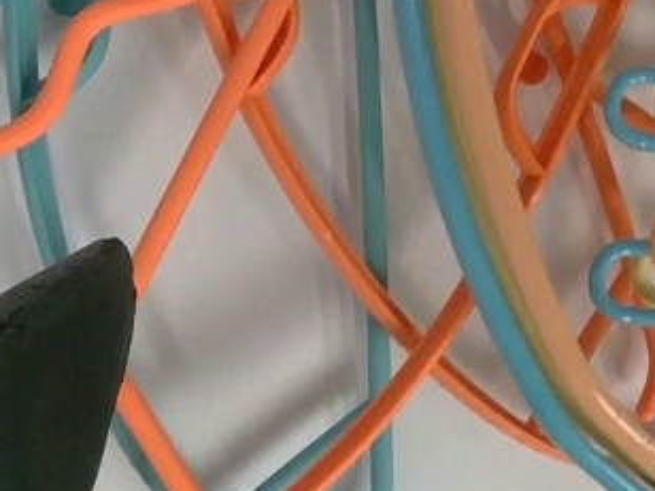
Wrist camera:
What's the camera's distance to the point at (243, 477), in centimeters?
27.9 centimeters

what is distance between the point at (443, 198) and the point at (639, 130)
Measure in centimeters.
6.3 centimeters

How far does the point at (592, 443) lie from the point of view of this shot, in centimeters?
23.9 centimeters

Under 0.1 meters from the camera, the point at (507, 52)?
no

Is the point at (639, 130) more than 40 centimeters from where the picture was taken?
no

